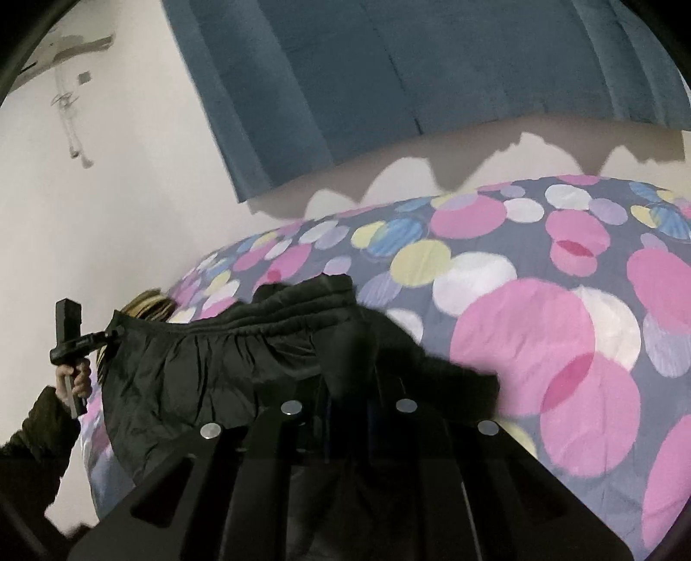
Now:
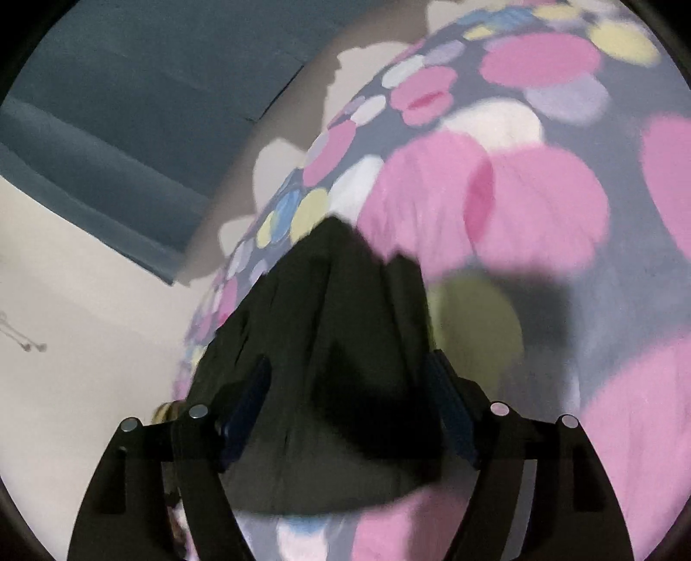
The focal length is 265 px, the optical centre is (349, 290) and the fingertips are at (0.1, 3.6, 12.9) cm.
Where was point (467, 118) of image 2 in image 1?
[597, 301]
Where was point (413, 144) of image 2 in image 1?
[548, 284]
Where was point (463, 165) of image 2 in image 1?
[575, 341]
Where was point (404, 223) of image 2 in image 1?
[506, 348]
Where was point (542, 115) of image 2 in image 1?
[644, 345]
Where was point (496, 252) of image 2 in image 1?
[552, 432]
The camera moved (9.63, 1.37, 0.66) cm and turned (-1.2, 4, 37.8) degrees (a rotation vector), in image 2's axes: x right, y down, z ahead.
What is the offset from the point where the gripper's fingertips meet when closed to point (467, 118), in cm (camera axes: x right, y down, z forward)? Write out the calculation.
Match in image 1: (597, 301)
Lens distortion: too large to triangulate
Depth ~ 21.2 cm
Right of the camera ~ 12.2 cm
Down from the camera ~ -17.8 cm
Offset = (right, down, depth) - fingertips = (12.2, -17.8, 21.2) - (0.1, 3.6, 12.9) = (12.1, -21.4, 8.3) cm
If I closed now, would that point be between the fingertips? no
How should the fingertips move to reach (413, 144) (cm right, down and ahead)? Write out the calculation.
Match in image 1: (548, 284)
Lens distortion: too large to triangulate
Depth ~ 26.7 cm
Right of the camera ~ 7.3 cm
Down from the camera ~ -17.0 cm
Offset = (right, down, depth) - fingertips = (7.3, -17.0, 26.7) - (0.1, 3.6, 12.9) = (7.2, -20.6, 13.8) cm
If I closed now, would that point be between the fingertips? no
